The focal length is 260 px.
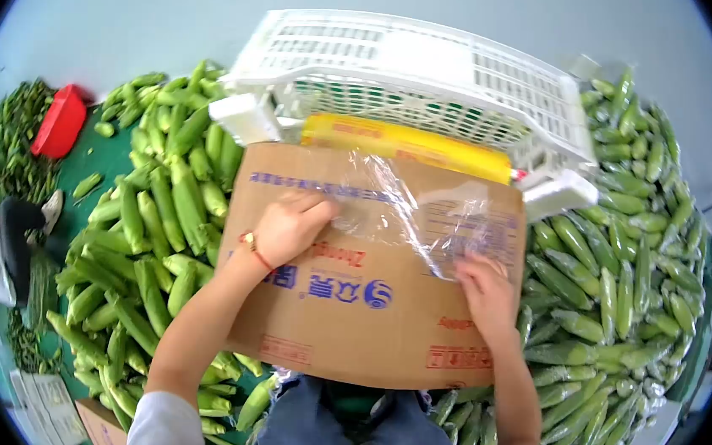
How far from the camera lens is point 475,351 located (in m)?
0.333

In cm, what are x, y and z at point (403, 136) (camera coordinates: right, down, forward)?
(8.9, -16.2, 46.7)

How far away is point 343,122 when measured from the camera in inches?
18.60

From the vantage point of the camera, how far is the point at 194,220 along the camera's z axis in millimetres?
536

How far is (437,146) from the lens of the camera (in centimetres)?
45.6

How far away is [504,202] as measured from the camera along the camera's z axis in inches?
15.20

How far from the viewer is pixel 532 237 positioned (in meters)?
0.622

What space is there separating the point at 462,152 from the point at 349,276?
1.006 ft

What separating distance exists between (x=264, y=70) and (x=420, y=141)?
11.90 inches

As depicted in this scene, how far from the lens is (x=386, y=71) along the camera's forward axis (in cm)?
26.6

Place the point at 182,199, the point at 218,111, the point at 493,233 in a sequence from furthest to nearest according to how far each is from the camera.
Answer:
the point at 182,199 → the point at 493,233 → the point at 218,111

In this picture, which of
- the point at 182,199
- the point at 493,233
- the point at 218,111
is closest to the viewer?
the point at 218,111

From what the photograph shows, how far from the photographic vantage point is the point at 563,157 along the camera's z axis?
0.303 metres

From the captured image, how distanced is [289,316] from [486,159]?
0.433m

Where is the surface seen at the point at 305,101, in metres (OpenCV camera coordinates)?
(-0.110, -0.265, 0.522)

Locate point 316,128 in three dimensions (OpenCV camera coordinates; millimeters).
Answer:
(-72, -172, 456)

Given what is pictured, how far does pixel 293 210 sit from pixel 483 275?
0.857ft

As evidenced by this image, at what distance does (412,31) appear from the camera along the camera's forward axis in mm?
289

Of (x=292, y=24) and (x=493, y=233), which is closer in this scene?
(x=292, y=24)

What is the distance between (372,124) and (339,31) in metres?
0.211

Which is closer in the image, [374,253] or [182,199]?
[374,253]

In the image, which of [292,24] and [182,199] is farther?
[182,199]

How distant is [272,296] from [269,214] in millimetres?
117
